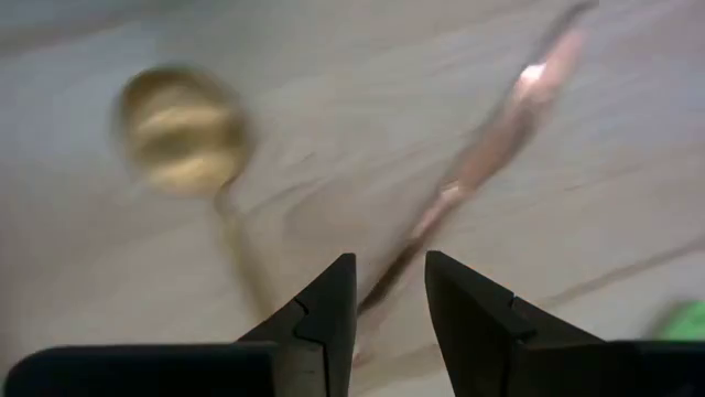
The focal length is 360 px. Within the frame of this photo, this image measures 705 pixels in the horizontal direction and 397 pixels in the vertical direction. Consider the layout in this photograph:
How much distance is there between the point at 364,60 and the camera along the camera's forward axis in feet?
0.55

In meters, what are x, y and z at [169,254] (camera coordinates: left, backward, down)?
(0.085, -0.162, 0.024)

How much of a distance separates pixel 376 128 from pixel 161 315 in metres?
0.13

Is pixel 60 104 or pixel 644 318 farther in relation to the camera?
pixel 644 318

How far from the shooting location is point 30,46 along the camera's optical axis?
156mm

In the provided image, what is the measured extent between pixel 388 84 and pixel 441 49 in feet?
0.10

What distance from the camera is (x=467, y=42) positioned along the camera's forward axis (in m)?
0.17

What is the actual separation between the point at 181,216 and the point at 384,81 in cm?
11.3

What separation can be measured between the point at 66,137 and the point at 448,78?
177mm

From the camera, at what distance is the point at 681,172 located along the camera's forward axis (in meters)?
0.18

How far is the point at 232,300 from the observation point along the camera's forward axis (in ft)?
0.54

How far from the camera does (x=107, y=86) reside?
6.25 inches

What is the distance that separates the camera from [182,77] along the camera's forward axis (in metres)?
0.16

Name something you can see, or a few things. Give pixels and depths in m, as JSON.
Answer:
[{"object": "gold spoon", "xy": [181, 131], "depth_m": 0.161}]

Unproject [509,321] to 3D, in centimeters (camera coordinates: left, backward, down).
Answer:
(-2.8, -6.4, 2.1)

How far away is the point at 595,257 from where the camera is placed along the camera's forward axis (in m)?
0.18
